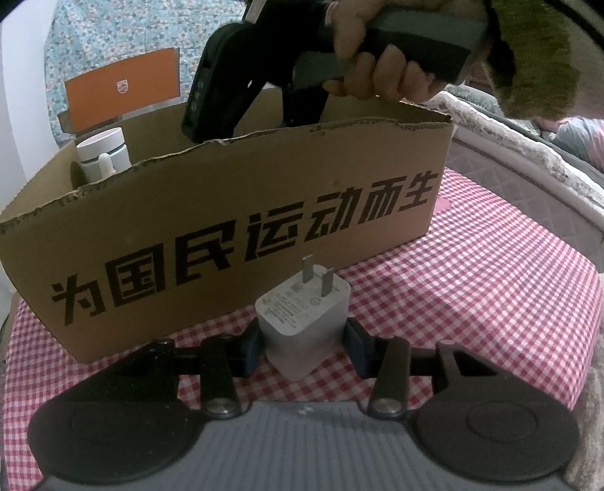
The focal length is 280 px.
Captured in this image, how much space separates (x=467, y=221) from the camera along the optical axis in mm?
278

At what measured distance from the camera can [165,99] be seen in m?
0.851

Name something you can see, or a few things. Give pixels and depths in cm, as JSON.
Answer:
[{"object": "red checked cloth", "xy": [472, 295], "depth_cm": 19.3}, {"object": "white plug adapter", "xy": [304, 325], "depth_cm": 11.5}, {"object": "cardboard box", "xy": [234, 223], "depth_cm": 14.2}]

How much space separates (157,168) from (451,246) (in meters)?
0.245

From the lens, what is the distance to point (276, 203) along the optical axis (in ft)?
0.482

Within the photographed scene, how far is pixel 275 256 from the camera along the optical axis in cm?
17.1

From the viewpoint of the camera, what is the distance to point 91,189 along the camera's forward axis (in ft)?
0.303

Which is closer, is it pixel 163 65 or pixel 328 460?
pixel 328 460

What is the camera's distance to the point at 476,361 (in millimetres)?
76

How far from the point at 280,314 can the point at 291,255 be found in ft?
0.207

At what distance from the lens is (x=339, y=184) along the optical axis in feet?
0.523

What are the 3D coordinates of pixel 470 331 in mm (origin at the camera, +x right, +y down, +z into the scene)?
(116, 52, 169)

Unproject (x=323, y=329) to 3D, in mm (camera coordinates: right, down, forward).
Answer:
(9, 33, 126)

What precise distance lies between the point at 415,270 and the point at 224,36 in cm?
22.0

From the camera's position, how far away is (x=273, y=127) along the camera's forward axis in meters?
0.327

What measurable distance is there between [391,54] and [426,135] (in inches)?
2.36

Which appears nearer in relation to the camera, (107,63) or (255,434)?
(255,434)
